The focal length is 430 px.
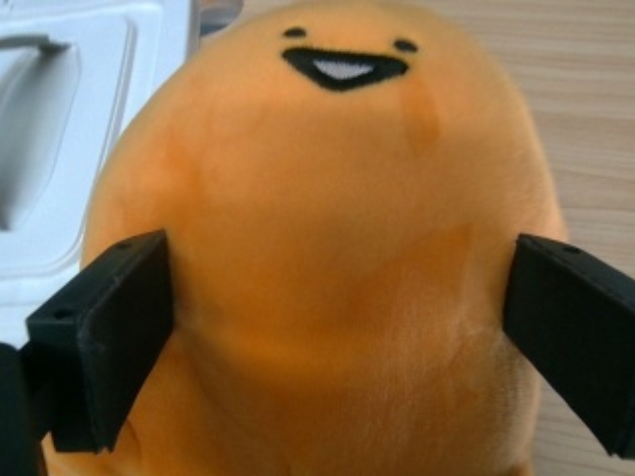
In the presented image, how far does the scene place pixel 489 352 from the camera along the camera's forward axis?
0.096 m

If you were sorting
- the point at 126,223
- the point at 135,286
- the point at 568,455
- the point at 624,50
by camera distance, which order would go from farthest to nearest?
1. the point at 624,50
2. the point at 568,455
3. the point at 126,223
4. the point at 135,286

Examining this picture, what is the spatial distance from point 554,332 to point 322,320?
0.146ft

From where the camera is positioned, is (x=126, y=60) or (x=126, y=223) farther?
(x=126, y=60)

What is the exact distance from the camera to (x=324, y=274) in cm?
9.3

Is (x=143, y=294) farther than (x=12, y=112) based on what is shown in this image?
No

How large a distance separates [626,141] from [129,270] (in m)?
0.210

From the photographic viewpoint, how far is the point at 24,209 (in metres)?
0.195

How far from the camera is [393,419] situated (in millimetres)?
92

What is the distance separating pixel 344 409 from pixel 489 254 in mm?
46

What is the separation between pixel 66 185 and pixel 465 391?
0.193 m

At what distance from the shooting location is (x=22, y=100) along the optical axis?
0.228 meters

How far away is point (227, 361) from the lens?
9.3cm

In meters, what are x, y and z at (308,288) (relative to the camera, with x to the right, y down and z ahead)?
(-0.002, 0.011, 0.093)

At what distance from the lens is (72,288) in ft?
0.231

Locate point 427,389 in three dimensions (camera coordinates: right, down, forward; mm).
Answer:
(23, 32, 93)

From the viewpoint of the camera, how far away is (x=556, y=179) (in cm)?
18.8

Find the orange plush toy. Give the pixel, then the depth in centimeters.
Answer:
(326, 238), 9.3 centimeters
